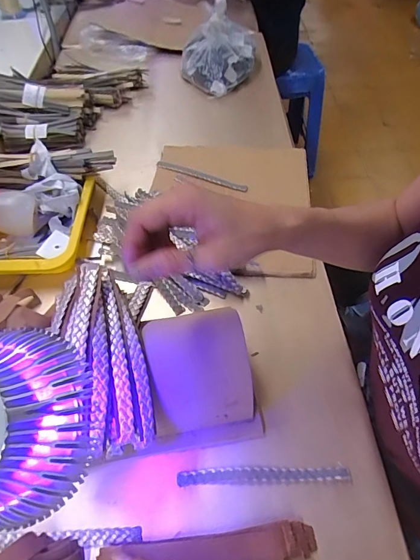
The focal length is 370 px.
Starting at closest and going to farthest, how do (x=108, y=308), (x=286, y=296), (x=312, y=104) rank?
(x=108, y=308)
(x=286, y=296)
(x=312, y=104)

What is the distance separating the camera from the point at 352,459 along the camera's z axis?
0.38m

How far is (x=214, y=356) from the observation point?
36.2 centimetres

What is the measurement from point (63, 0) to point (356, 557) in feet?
4.84

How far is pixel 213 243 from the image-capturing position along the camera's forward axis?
271 mm

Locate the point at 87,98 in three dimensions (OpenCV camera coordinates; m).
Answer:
(-0.245, -0.364, 0.752)

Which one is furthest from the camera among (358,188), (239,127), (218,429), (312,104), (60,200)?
(358,188)

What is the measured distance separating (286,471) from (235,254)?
244 millimetres

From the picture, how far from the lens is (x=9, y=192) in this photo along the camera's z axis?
56.6 centimetres

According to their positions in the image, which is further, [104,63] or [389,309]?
[104,63]

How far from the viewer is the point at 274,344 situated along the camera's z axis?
0.47m

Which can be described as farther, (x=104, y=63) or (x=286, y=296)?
(x=104, y=63)

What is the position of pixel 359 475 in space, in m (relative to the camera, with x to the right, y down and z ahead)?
(0.151, 0.197, 0.375)

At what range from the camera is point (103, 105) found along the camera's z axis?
78.4cm

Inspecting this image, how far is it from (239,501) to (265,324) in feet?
0.66

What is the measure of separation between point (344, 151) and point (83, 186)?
4.775 ft

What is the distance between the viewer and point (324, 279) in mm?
510

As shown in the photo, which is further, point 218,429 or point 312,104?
point 312,104

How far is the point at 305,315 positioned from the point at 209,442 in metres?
0.20

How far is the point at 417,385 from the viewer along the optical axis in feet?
0.88

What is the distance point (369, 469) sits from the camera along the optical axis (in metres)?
0.38

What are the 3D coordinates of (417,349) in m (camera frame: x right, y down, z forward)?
(0.148, 0.049, 0.266)

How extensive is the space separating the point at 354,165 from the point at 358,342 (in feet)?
4.65
